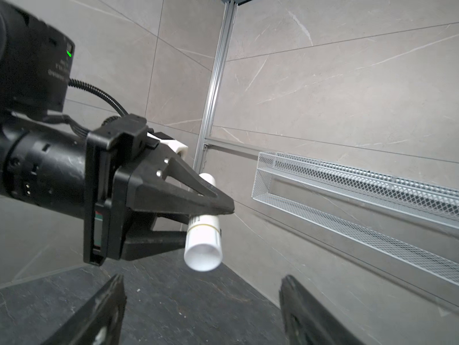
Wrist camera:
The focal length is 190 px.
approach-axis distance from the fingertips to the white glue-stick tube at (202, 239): 3.0 centimetres
